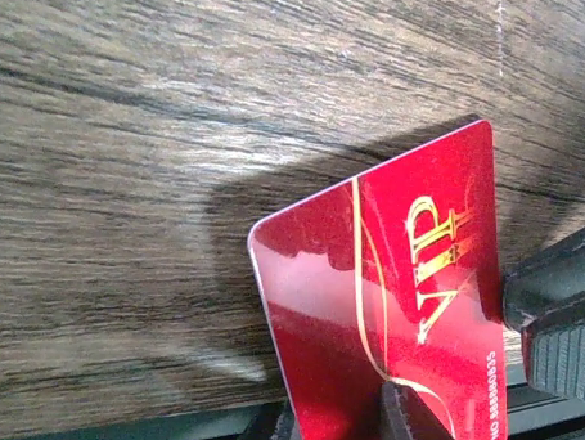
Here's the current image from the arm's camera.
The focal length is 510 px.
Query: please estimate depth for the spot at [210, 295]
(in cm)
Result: ~7.5 cm
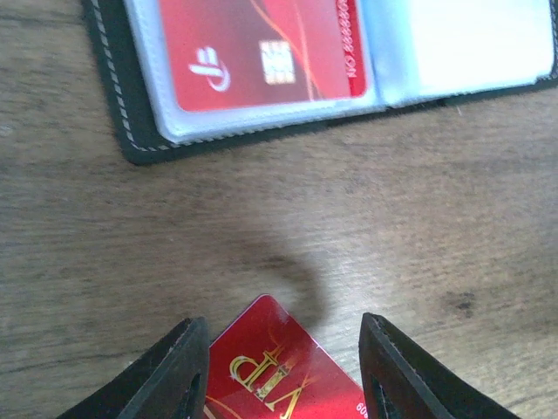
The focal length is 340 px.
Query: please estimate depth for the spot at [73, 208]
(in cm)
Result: ~8.6 cm
